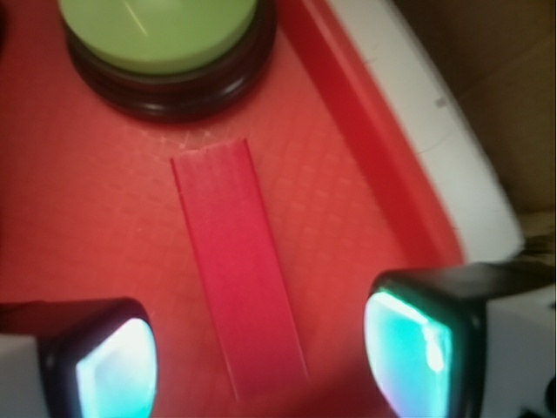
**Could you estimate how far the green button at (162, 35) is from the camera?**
93 mm

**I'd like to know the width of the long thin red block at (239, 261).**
29 mm

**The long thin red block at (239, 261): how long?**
92 mm

